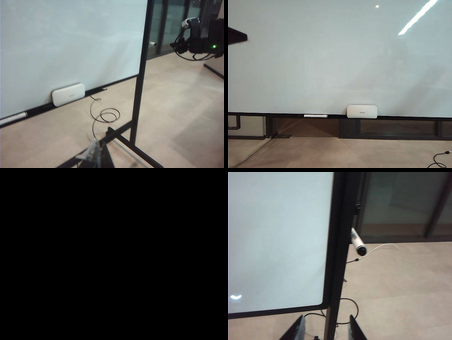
What is the fingertip distance to the pen at <357, 245>, in millimeters? No need to be exact. Answer: roughly 169 mm
Is the gripper going to be short of the frame post at <339, 242> even after moving 100 mm in the direction it points? Answer: yes
